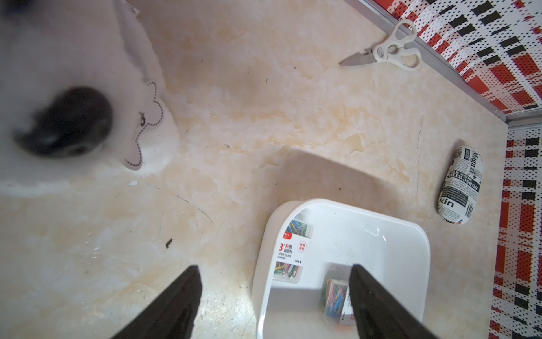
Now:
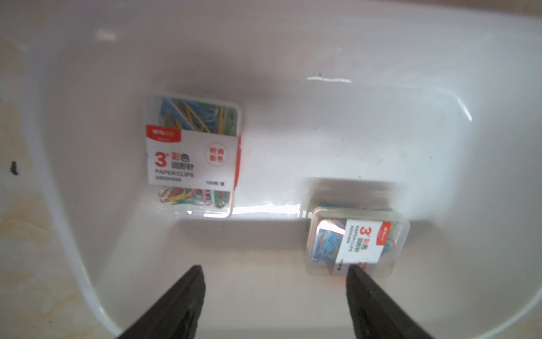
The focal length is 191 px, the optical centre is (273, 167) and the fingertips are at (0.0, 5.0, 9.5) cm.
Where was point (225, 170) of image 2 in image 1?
[303, 255]
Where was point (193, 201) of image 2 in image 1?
[286, 271]
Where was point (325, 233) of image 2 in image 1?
[337, 294]
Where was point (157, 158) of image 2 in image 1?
[280, 246]
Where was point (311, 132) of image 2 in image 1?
[330, 238]
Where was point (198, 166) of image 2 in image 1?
[293, 251]
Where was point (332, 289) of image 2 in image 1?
[339, 334]
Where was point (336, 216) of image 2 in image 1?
[341, 284]
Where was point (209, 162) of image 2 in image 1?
[298, 250]
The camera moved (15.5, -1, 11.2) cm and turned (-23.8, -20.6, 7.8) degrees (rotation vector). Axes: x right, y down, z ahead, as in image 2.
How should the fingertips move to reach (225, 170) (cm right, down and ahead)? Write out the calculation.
Same point in image 1: (303, 255)
Lens distortion: small
With the camera's turn undone = (303, 255) rotated by (23.8, 20.6, -7.8) degrees = (382, 165)
Shift in x = 382 - 225 = 157 px
Pixels from centre = 382 - 273 = 109 px
Depth = (focal length · move right - pixels from centre · move ahead) / shift = (191 · 15.5 - 109 · 11.2) / 157 = (2960.5 - 1220.8) / 157 = 1739.7 / 157 = 11.1 cm
Right of the camera = (x - centre x) · depth / focal length = (225 - 273) · 11.1 / 191 = -2.8 cm
Down from the camera = (y - centre y) · depth / focal length = (170 - 167) · 11.1 / 191 = 0.2 cm
From the fingertips = (right, down, depth) - fingertips = (-2.8, 0.2, 11.1) - (0.0, 5.0, 9.5) = (-2.8, -4.8, 1.6) cm
Would closing now pinch that exact spot? no
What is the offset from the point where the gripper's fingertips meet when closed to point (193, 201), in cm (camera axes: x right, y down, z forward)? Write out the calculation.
Same point in image 1: (286, 271)
Lens distortion: small
With the camera's turn undone = (286, 271) rotated by (23.8, 20.6, -7.8) degrees = (363, 180)
Shift in x = 363 - 193 = 170 px
Pixels from centre = 363 - 273 = 90 px
Depth = (focal length · move right - pixels from centre · move ahead) / shift = (191 · 15.5 - 90 · 11.2) / 170 = (2960.5 - 1008) / 170 = 1952.5 / 170 = 11.5 cm
Right of the camera = (x - centre x) · depth / focal length = (193 - 273) · 11.5 / 191 = -4.8 cm
Down from the camera = (y - centre y) · depth / focal length = (201 - 167) · 11.5 / 191 = 2.0 cm
From the fingertips = (right, down, depth) - fingertips = (-4.8, 2.0, 11.5) - (0.0, 5.0, 9.5) = (-4.8, -3.0, 2.0) cm
Would closing now pinch that exact spot? no
